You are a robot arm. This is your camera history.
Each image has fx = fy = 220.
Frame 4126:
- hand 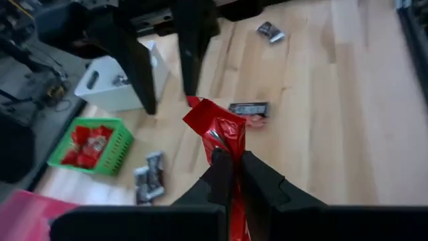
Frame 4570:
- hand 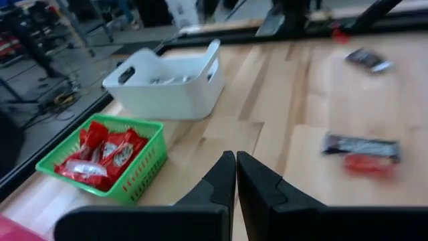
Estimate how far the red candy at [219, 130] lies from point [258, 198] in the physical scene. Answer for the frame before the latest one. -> 4.6cm
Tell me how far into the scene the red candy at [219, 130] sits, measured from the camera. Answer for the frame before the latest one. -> 10.9cm
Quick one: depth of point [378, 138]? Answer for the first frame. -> 28.2cm
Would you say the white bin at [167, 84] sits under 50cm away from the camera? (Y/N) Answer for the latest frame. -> Y
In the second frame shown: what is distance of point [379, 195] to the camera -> 21.3cm
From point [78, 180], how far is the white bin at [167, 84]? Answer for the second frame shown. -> 16.7cm
